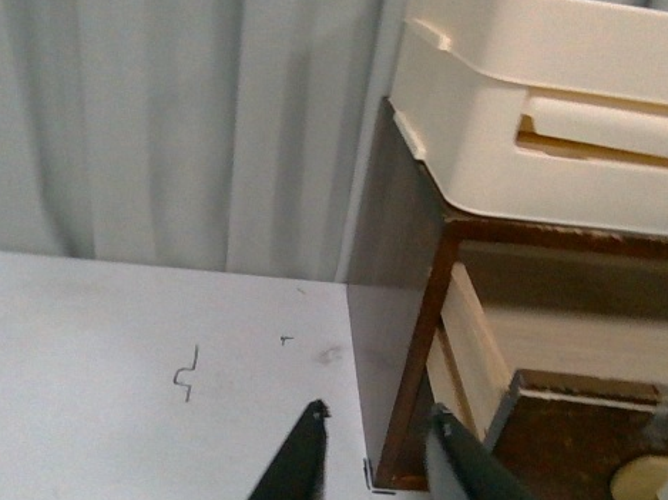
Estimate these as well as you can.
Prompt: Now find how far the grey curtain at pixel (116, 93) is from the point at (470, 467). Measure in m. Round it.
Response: My estimate is 0.51 m.

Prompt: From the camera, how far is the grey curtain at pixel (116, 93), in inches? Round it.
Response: Estimated at 20 in.

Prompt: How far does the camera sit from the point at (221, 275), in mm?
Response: I'd say 611 mm.

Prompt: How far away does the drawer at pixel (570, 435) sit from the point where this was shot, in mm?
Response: The camera is 197 mm from the drawer at pixel (570, 435).

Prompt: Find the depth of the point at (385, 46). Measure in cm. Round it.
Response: Estimated at 50 cm.

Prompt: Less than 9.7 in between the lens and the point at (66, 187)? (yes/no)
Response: No.

